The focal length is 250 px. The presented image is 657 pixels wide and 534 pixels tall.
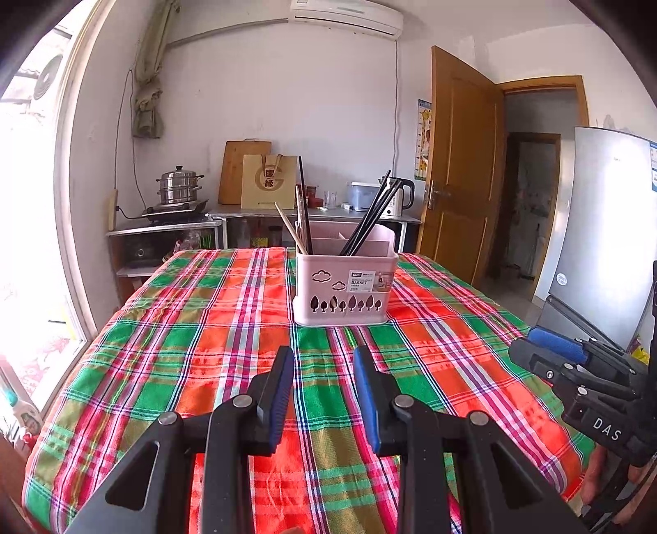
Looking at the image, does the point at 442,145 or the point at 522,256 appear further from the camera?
the point at 522,256

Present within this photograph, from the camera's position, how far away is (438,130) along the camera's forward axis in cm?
119.3

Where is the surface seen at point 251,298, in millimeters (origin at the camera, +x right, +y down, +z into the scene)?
(-130, 18, 433)

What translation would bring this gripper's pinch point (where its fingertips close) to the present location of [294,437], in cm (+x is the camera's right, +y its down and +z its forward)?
(-2.8, 10.3, 7.1)

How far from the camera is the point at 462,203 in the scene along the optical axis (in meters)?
1.461

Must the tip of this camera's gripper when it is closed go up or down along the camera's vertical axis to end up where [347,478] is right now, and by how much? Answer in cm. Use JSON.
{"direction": "down", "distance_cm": 12.3}

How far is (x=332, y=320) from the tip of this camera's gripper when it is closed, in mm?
250

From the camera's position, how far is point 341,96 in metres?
1.398

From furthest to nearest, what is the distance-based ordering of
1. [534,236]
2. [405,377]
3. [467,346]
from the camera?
[534,236] → [467,346] → [405,377]

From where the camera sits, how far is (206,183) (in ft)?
4.834

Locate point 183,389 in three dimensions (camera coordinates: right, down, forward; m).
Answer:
(-0.157, 0.113, 0.231)

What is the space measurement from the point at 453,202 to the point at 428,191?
223 mm

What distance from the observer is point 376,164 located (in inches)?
65.08

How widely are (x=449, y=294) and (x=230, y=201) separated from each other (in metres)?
1.463

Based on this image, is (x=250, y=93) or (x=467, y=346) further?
(x=250, y=93)

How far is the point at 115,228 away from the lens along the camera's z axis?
1.050m

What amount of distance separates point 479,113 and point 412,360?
6.082 ft

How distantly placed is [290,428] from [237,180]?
160.1 cm

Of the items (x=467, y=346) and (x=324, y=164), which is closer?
(x=467, y=346)

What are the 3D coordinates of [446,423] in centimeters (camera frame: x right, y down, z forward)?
(3.8, 4.3, 6.4)

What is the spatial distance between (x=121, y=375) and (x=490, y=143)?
7.096 ft

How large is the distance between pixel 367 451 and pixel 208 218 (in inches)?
50.21

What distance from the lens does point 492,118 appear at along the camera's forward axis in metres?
1.243

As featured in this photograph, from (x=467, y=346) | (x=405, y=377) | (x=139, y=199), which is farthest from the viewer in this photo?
(x=139, y=199)

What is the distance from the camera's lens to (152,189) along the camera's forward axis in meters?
1.365

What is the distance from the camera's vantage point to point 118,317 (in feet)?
1.043

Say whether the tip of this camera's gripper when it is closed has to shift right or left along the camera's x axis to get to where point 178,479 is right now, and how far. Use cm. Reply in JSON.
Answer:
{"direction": "left", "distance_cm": 4.2}
